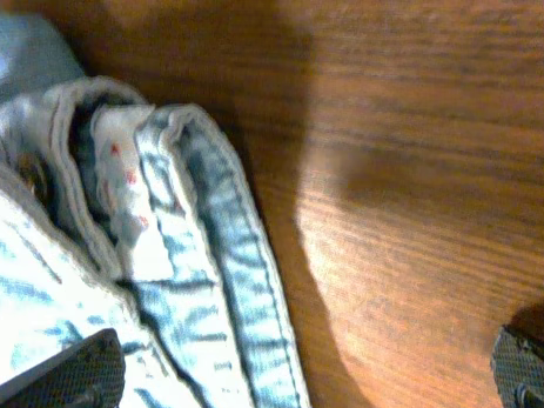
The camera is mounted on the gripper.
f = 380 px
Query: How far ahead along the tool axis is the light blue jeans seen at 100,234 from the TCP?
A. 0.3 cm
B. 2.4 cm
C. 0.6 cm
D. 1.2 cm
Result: B. 2.4 cm
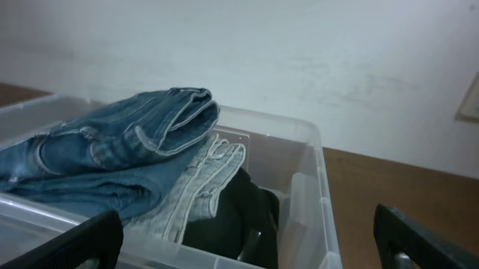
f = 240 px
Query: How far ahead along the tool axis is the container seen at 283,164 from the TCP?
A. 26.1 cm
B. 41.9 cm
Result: A. 26.1 cm
